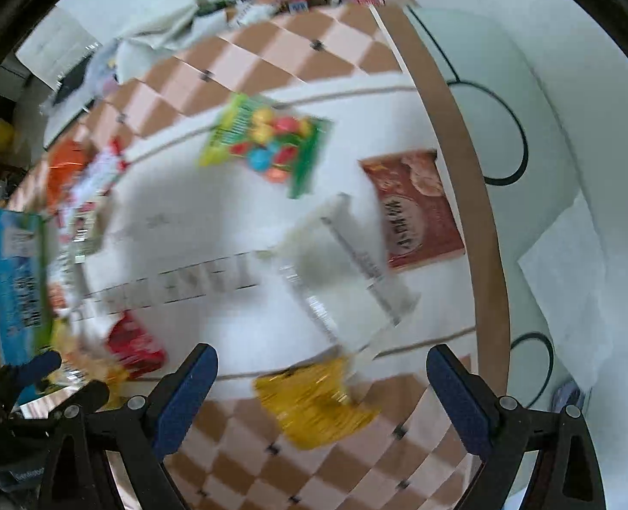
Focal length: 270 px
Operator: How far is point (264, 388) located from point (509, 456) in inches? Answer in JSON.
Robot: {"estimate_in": 6.6}
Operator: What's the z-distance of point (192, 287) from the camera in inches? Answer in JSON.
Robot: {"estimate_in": 8.2}
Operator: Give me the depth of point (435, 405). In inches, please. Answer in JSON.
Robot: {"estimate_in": 7.5}
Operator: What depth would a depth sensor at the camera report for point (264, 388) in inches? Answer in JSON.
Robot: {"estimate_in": 6.8}
